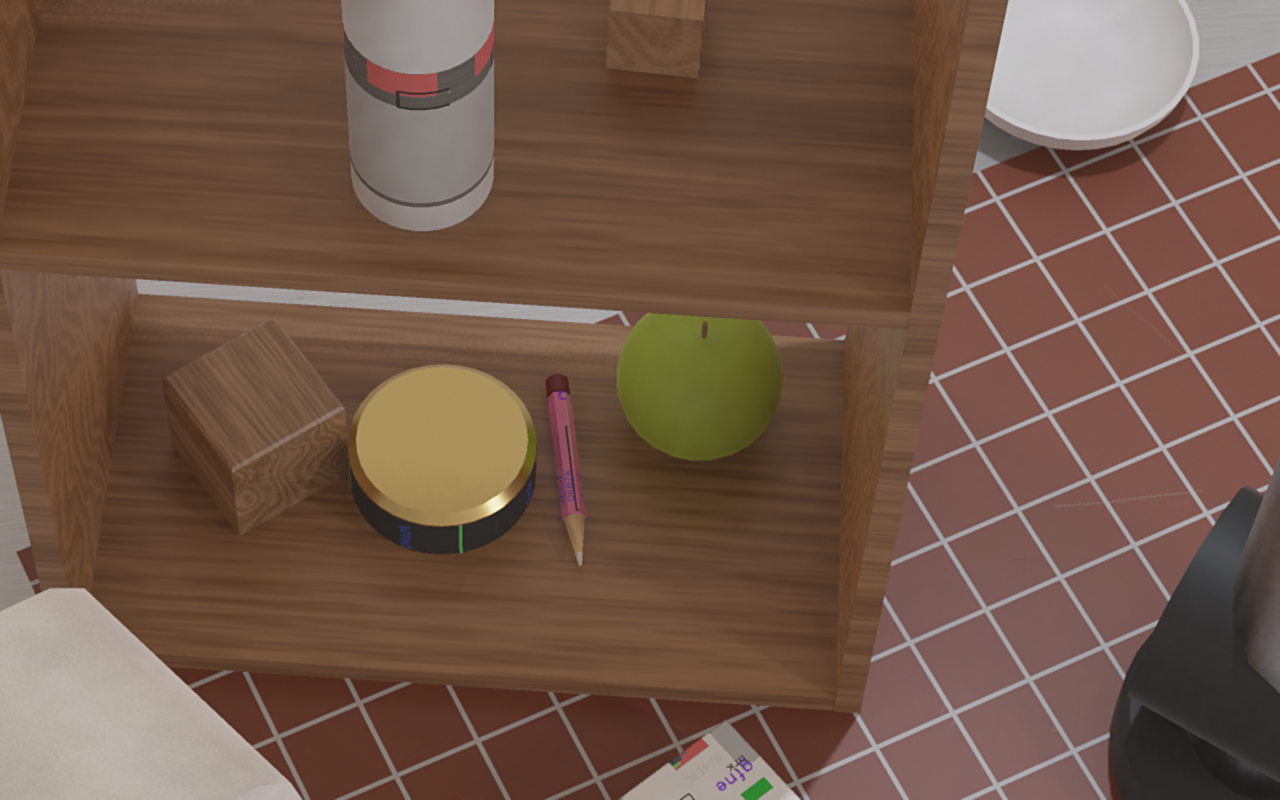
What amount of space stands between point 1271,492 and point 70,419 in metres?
0.498

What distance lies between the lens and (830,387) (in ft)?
5.192

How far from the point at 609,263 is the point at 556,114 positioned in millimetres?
70

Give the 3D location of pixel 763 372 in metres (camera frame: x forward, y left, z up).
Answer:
(1.516, -0.055, 0.012)

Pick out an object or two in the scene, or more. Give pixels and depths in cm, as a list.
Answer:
- pencil (566, 460): 154.4 cm
- can (442, 459): 151.3 cm

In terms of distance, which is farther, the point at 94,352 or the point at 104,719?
the point at 94,352

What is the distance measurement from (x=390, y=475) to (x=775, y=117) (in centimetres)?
31.4

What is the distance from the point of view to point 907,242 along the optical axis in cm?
125.0

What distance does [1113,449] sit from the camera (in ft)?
5.198

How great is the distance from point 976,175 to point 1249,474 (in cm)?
20.6

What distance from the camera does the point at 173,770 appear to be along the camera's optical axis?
1043 millimetres

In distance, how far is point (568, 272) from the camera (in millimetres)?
1237

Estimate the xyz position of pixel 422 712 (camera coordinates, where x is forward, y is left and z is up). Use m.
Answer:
(1.498, 0.096, -0.138)

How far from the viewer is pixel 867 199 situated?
126.0cm

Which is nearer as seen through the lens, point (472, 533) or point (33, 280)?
point (33, 280)

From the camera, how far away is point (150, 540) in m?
1.525

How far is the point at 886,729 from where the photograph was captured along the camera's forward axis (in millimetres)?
1502

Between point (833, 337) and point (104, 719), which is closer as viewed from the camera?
point (104, 719)
